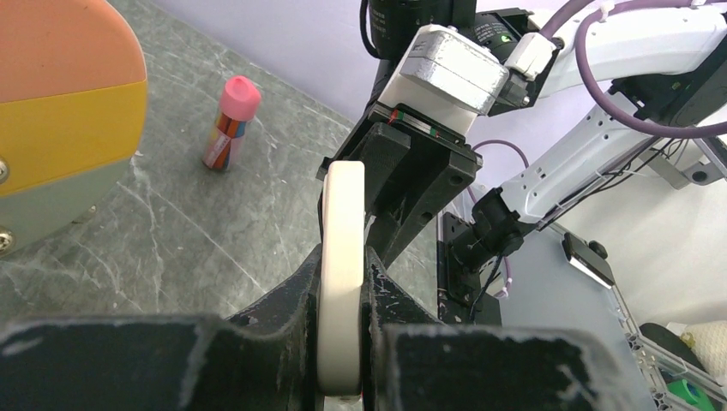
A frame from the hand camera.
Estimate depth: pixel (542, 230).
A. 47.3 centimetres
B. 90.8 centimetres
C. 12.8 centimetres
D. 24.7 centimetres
B
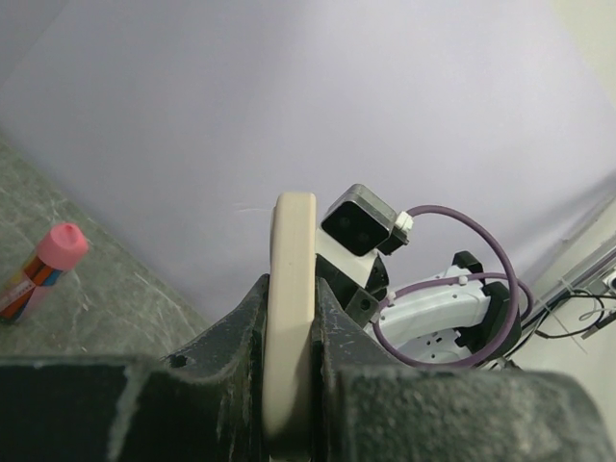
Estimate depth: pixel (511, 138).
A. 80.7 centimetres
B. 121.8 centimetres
A
